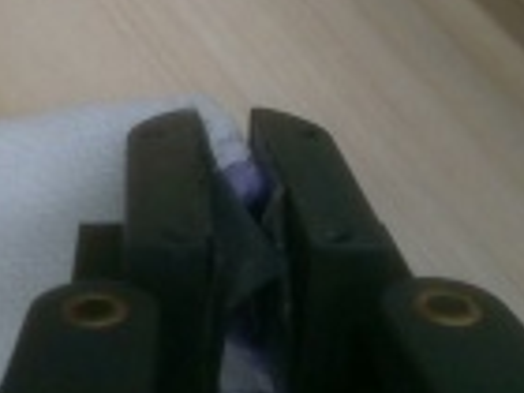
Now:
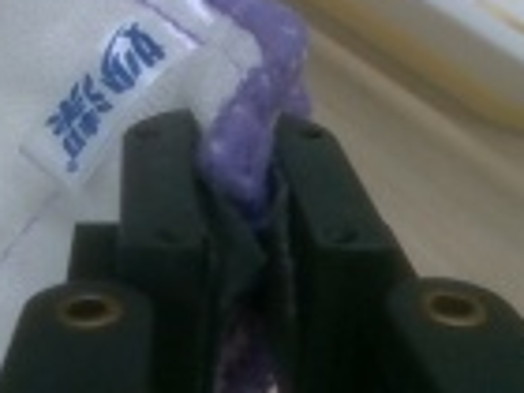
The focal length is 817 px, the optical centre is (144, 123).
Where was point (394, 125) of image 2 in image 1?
out of view
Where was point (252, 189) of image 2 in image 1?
moved
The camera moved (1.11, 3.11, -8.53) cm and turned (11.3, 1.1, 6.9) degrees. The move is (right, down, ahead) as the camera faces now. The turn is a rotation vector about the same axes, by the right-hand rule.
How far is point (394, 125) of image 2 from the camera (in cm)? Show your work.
In image 1: out of view, so can't triangulate
Depth: about 20.1 cm
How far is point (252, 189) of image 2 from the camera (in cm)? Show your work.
In image 1: it moved, so can't triangulate
Depth: about 8.6 cm
